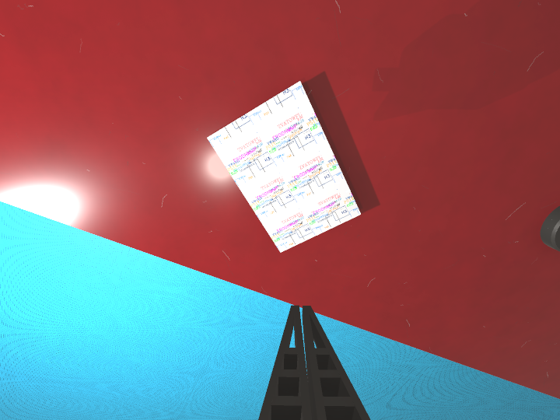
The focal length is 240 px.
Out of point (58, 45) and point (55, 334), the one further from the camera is point (55, 334).
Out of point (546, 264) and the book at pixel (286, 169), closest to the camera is the book at pixel (286, 169).
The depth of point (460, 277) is 43 cm.
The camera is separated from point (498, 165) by 35 cm.
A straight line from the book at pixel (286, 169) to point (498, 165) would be 32 cm long.
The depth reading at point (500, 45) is 30 cm.
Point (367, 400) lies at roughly 176 cm from the camera.
